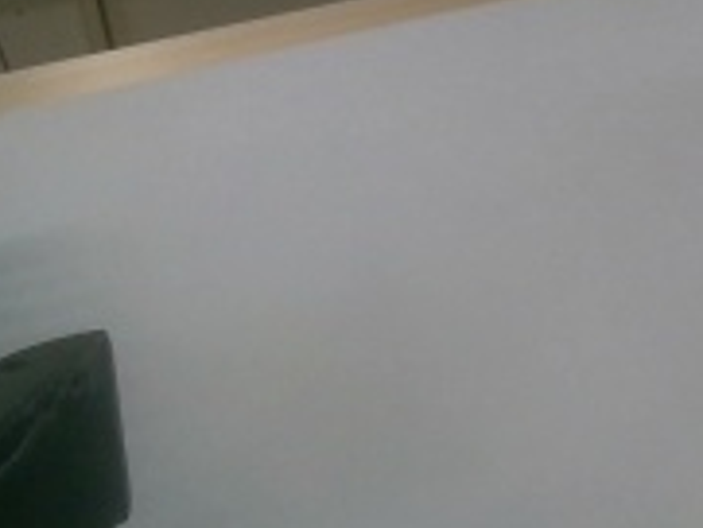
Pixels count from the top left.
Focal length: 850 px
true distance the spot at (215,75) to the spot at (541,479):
28.1 cm.
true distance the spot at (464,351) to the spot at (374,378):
3.0 cm.
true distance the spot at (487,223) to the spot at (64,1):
130.2 cm.
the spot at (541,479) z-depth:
21.7 cm.
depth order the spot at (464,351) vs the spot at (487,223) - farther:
The spot at (487,223).
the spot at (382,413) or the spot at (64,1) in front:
The spot at (382,413).
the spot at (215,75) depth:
42.5 cm.
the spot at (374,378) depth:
25.1 cm.
